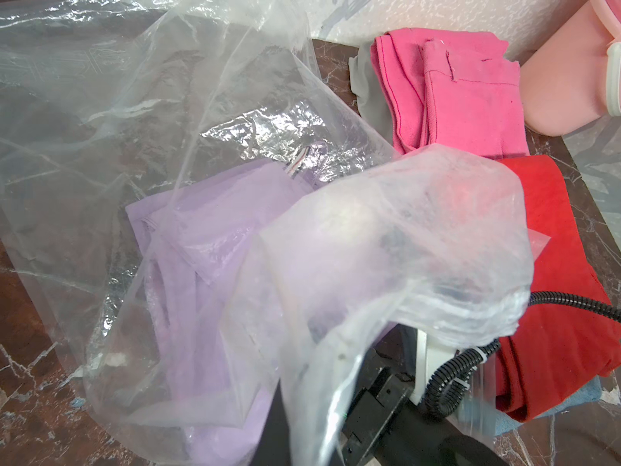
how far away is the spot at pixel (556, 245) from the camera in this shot 36.0 centimeters
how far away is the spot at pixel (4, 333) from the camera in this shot 21.8 centimeters
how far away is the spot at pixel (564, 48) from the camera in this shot 50.5 centimeters
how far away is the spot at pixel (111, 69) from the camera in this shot 32.9 centimeters
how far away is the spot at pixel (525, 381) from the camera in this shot 28.1 centimeters
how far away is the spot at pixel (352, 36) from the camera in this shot 52.0 centimeters
